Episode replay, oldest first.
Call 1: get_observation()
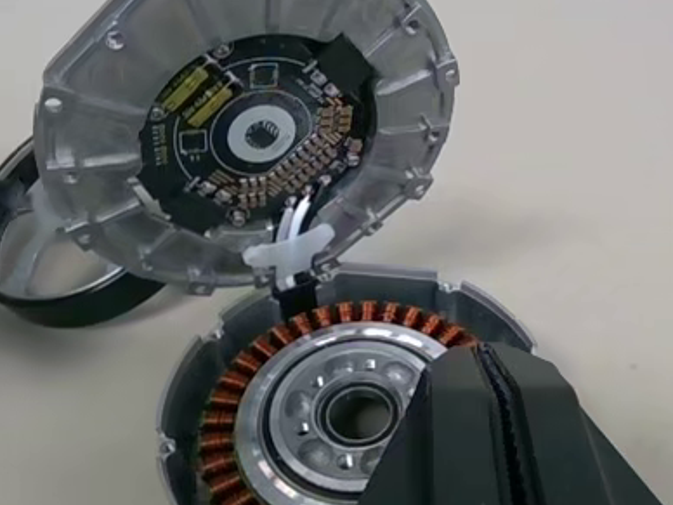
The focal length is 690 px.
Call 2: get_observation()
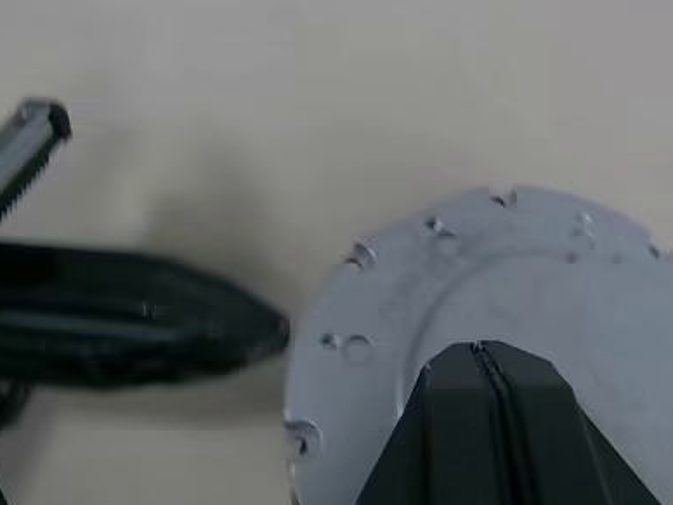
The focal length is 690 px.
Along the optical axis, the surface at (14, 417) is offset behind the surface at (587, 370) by 8.5 cm.
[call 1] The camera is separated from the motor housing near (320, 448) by 15.8 cm.
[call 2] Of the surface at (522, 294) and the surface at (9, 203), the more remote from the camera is the surface at (9, 203).
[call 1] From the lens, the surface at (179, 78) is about 14.5 cm away.
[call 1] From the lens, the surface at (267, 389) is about 17.1 cm away.
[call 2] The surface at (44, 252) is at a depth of 16.8 cm.
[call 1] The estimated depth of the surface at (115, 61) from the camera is 13.4 cm.
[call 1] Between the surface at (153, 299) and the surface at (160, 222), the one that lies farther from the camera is the surface at (153, 299).
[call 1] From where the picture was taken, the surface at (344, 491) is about 15.0 cm away.
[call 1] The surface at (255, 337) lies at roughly 18.8 cm from the camera.
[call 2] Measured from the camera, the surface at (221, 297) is 16.1 cm away.
